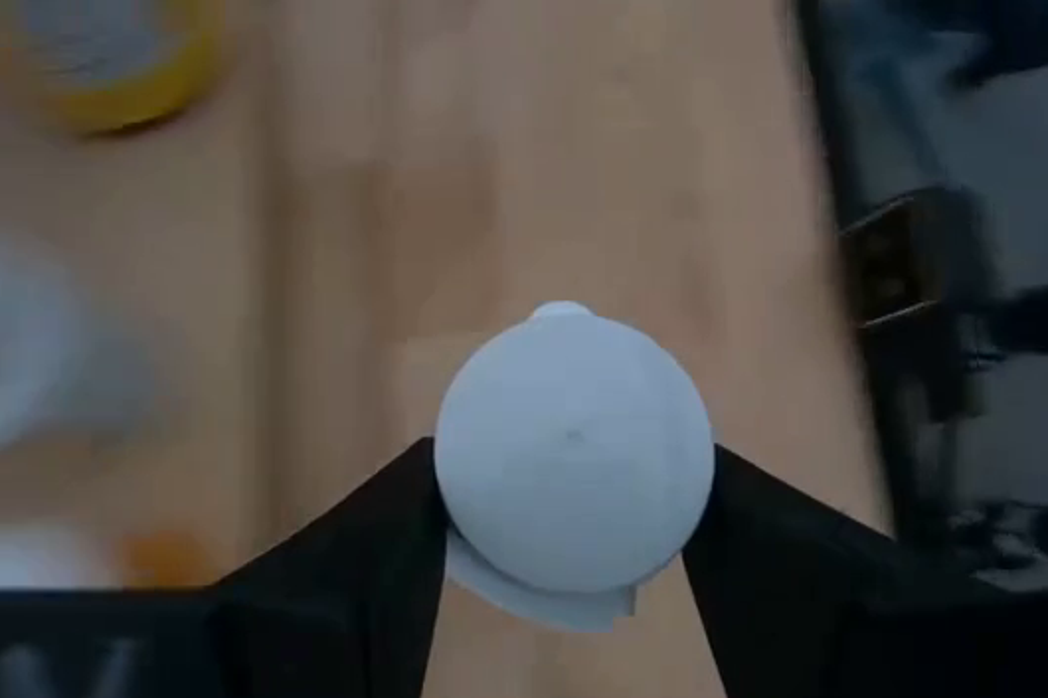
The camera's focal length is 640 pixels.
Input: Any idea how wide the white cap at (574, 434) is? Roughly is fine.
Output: Close to 38mm.
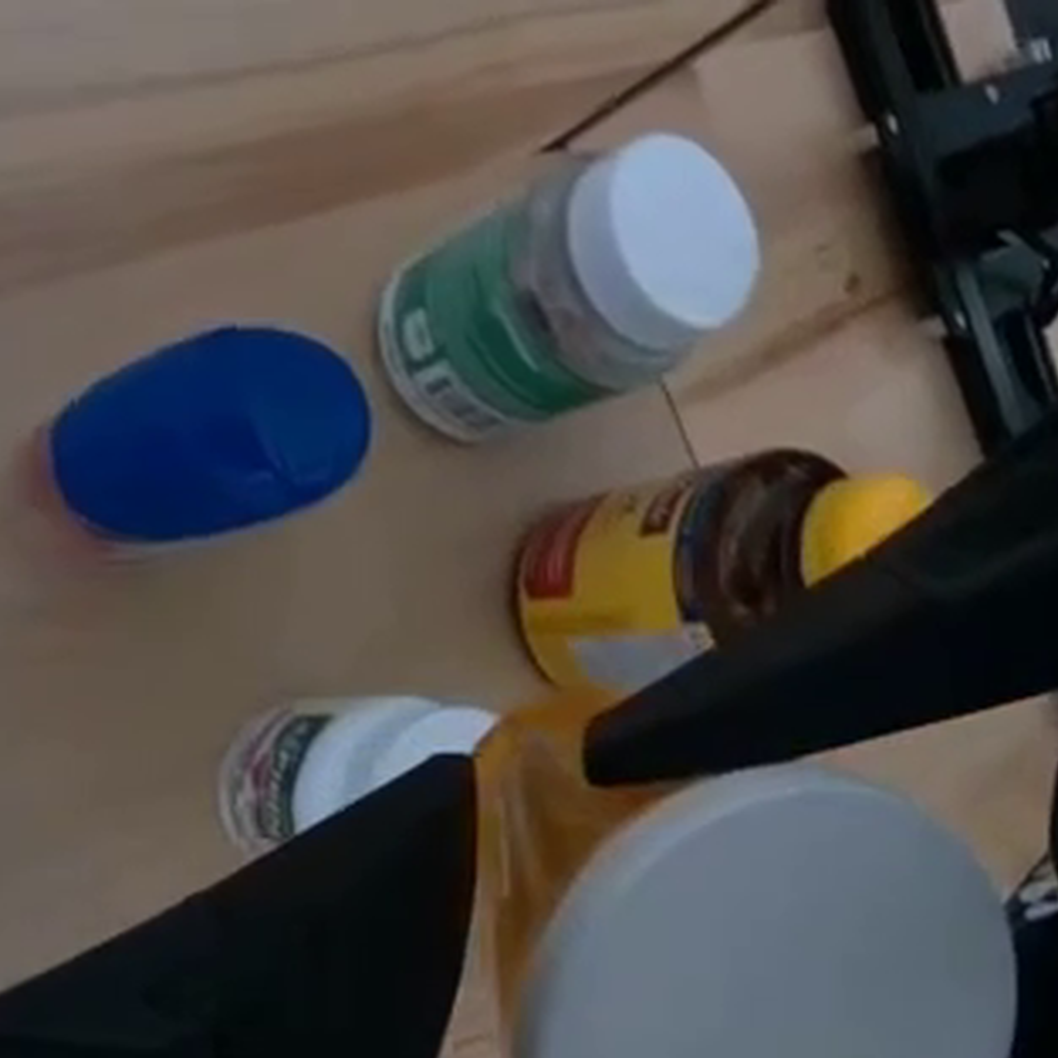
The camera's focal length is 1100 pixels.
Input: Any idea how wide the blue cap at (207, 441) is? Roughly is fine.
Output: Close to 38mm.
